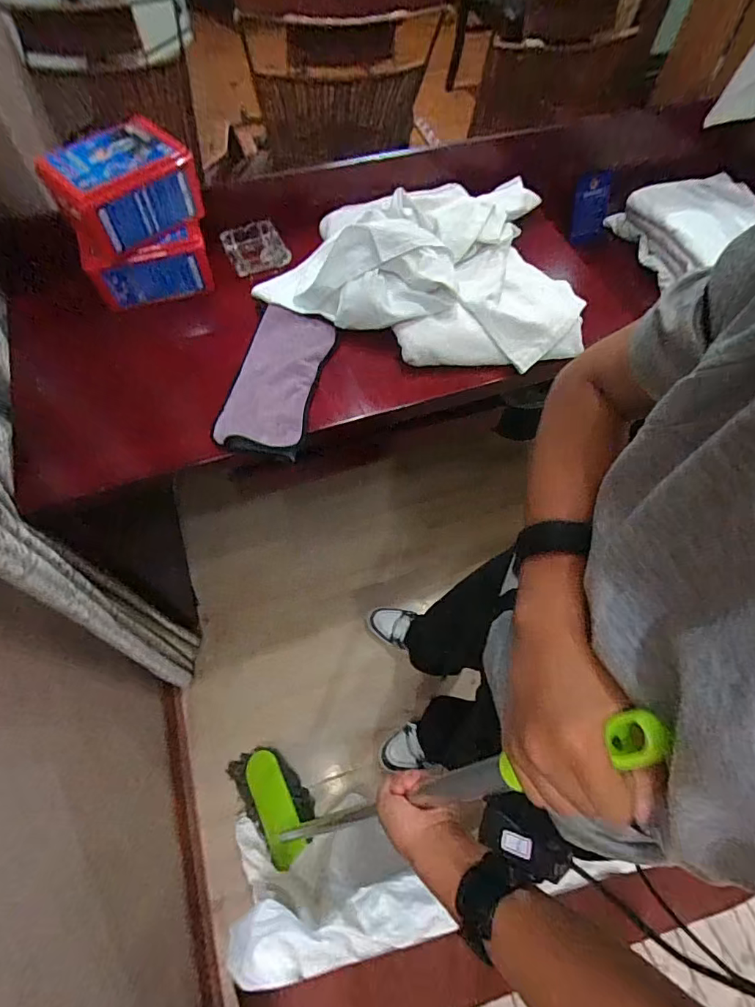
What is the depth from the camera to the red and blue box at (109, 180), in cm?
81.1
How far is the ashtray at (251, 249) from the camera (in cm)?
96.7
